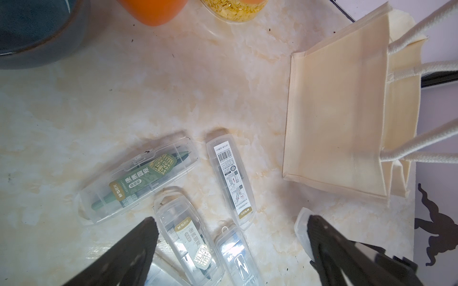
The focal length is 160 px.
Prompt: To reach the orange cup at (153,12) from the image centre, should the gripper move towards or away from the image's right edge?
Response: away from

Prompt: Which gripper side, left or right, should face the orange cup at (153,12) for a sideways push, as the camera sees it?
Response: left

